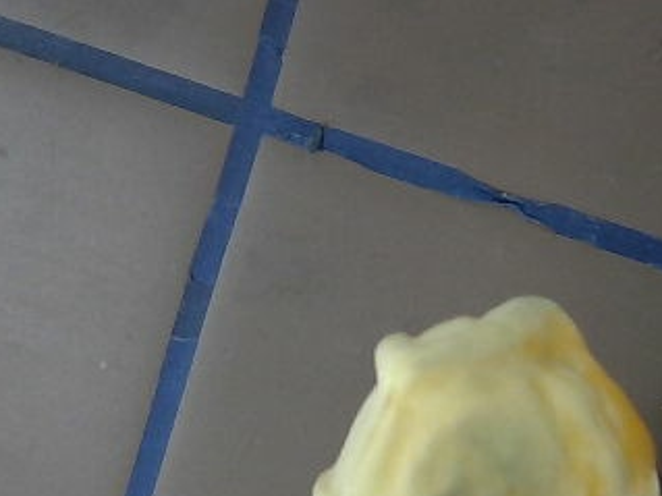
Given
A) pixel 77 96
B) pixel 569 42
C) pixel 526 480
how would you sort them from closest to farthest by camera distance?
1. pixel 526 480
2. pixel 569 42
3. pixel 77 96

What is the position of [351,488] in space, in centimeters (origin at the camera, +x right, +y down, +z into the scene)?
(0.3, 4.0, 15.8)

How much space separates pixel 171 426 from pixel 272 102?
124 mm

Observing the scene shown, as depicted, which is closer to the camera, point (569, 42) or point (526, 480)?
point (526, 480)

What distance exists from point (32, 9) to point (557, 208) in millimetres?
191

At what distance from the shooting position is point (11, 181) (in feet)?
1.147

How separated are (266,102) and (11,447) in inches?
6.36

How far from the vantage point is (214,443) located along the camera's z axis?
0.355 meters

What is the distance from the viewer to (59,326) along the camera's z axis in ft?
1.167

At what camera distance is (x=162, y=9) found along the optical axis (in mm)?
333

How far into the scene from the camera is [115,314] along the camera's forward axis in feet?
1.156

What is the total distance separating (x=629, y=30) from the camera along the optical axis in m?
0.314

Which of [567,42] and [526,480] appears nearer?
[526,480]

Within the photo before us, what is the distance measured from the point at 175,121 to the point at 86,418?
0.115 metres

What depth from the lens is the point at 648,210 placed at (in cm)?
32.2

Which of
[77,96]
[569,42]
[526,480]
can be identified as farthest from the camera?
[77,96]

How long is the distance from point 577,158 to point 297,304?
10.9 centimetres

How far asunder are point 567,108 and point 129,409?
0.190 meters

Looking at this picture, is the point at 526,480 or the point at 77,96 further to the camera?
the point at 77,96

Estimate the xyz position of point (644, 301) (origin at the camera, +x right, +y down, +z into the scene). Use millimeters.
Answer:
(108, 18, 327)

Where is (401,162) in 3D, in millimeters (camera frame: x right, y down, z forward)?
(24, -29, 331)

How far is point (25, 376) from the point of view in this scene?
1.183ft

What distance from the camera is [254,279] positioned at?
0.344 meters
